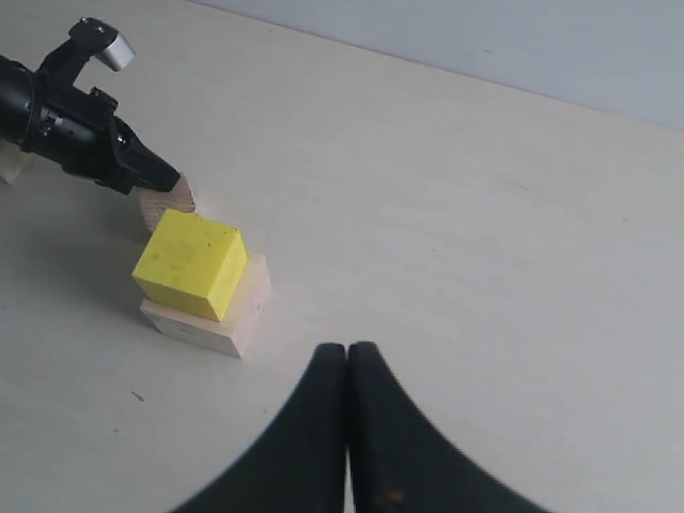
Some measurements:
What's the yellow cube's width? 7.8 centimetres
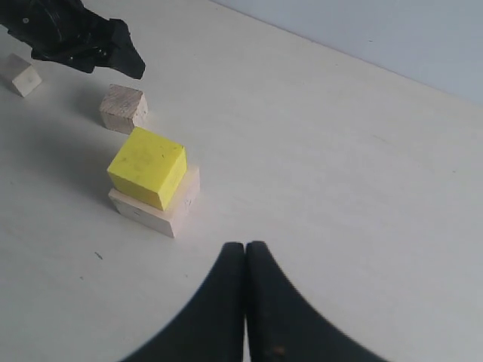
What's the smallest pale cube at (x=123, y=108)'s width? 6.8 centimetres
